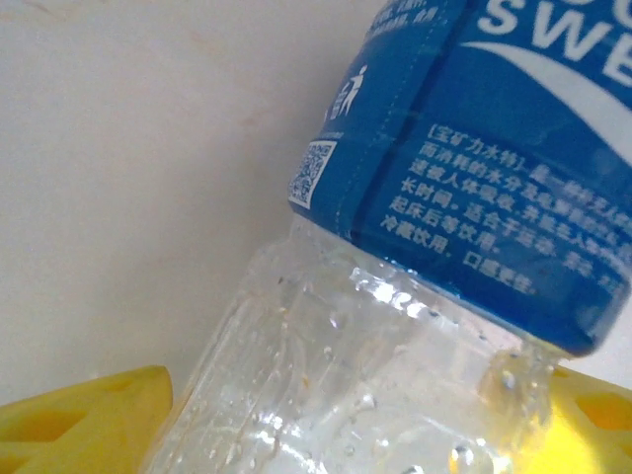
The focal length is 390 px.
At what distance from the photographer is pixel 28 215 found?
0.297 feet

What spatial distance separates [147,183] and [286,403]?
2.42 inches

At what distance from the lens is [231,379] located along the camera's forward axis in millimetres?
89

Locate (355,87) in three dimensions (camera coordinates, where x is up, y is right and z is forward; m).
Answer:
(0.028, 0.007, 0.073)

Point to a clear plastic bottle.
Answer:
(434, 257)

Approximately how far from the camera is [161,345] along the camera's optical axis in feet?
0.333

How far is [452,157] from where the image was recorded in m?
0.059

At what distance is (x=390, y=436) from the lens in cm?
7.9

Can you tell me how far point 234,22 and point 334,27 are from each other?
0.025 m

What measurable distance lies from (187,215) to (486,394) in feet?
0.259

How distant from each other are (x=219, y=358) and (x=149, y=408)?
0.018 meters

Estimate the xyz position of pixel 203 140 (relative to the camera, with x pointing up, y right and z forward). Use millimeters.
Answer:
(24, -28, 96)

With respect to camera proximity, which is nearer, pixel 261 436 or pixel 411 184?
pixel 411 184

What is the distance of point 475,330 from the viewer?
74mm

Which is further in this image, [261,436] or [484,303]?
[261,436]

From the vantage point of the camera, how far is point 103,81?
9.0cm

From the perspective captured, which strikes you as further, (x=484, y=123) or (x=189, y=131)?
(x=189, y=131)

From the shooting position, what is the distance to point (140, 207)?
96 mm
